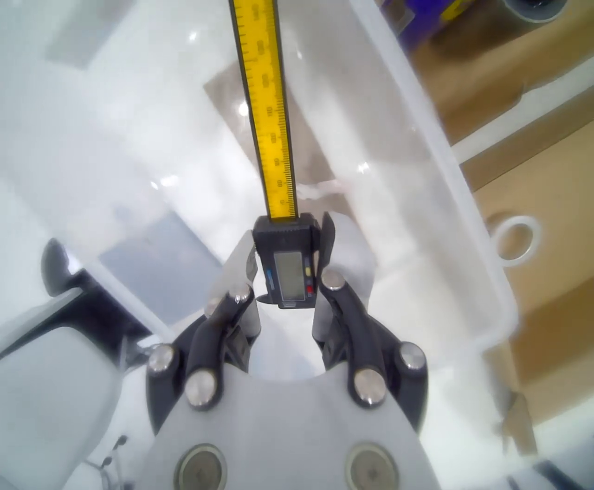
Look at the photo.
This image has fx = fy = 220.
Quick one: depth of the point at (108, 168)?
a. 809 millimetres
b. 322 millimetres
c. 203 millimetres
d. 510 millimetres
c
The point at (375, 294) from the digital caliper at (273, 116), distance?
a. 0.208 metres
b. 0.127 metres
a
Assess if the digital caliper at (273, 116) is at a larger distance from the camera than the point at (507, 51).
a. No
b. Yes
a
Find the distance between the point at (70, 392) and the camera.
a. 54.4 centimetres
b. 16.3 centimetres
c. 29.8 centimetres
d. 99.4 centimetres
c
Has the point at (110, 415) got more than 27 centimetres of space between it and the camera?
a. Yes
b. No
a
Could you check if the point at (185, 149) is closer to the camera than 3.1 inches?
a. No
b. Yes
a
